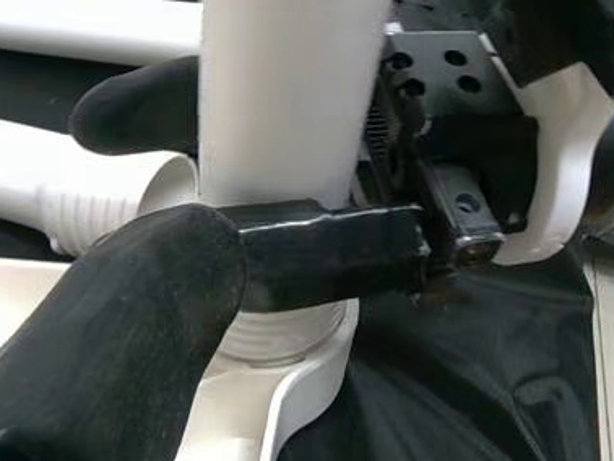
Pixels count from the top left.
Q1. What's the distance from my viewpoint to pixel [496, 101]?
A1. I'd say 14.4 centimetres.

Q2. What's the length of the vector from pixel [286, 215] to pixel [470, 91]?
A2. Roughly 5.2 centimetres.

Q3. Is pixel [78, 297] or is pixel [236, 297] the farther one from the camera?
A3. I'd go with pixel [236, 297].

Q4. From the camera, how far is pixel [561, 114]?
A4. 13.9 centimetres or so.

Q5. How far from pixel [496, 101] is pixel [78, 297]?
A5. The distance is about 10.5 centimetres.

